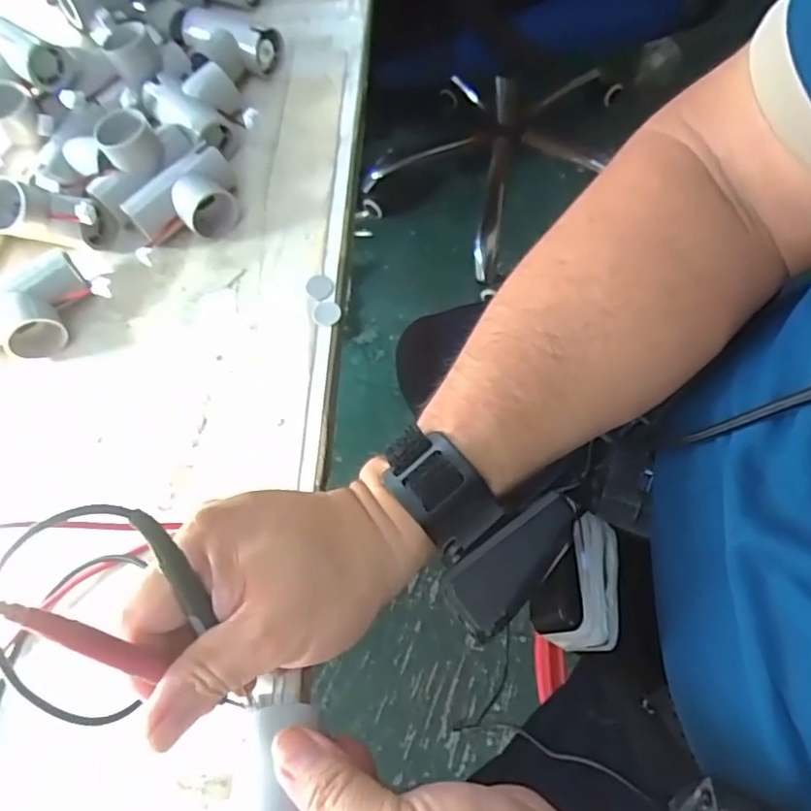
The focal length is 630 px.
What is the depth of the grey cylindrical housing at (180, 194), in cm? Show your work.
Edges: (137, 229), (231, 165)
Real span ≈ 7.7 cm
Span in pixels = √((231 − 137)² + (229 − 165)²) = 114 px
Distance from the camera = focal length × real span ÷ span in pixels = 630 × 7.7 ÷ 114 = 42.6 cm
